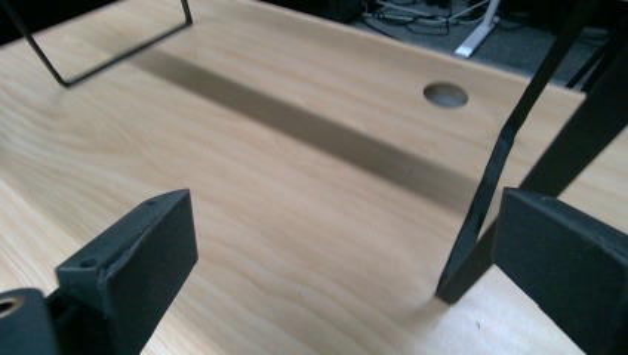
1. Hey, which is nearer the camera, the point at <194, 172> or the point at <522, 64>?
Of the two, the point at <194, 172> and the point at <522, 64>, the one nearest the camera is the point at <194, 172>.
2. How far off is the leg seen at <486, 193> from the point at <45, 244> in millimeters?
From the point at <45, 244> to the leg seen at <486, 193> it is 352mm.
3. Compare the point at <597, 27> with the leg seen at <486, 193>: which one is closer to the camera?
From the camera's viewpoint, the closer of the point at <597, 27> and the leg seen at <486, 193> is the leg seen at <486, 193>.
